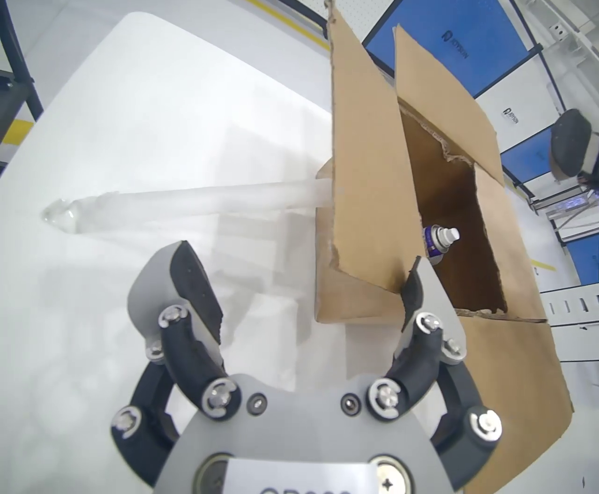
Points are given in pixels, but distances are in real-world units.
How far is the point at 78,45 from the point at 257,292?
1.333 metres

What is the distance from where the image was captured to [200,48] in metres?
0.328

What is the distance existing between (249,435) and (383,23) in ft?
8.525

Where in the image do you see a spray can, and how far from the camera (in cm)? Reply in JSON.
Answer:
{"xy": [441, 239], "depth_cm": 30.4}

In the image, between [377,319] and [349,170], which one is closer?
[349,170]

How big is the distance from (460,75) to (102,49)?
295.9cm

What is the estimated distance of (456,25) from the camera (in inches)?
66.22

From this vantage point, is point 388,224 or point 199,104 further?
point 199,104

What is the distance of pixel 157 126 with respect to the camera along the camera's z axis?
0.259m

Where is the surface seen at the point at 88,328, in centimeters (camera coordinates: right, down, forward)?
(-18.0, 6.7, 17.5)

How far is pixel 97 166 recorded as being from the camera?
0.697 ft

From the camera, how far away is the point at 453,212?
41.9 cm

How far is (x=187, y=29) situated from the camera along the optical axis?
1116 millimetres

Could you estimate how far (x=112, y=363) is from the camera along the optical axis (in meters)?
0.176

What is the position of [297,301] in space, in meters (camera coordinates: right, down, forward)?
(-0.009, 0.070, 0.283)

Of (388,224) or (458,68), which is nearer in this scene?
(388,224)

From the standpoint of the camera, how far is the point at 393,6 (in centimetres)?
159.6

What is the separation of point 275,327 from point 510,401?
8.88 inches
